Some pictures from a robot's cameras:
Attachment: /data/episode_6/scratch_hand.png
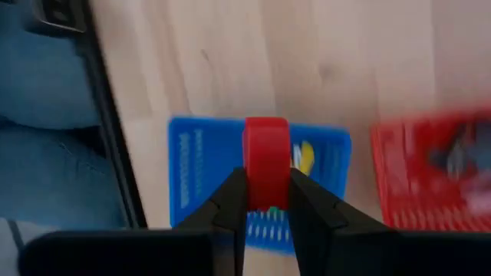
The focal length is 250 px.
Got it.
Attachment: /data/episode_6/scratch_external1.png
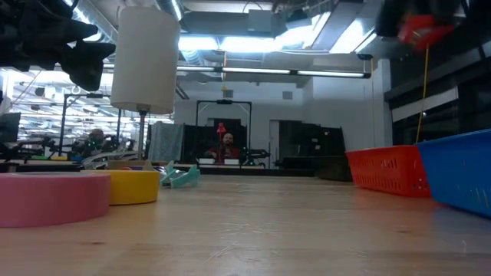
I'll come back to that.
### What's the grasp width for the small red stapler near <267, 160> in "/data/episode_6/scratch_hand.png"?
17 mm.

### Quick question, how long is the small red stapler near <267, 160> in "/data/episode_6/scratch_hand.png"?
36 mm.

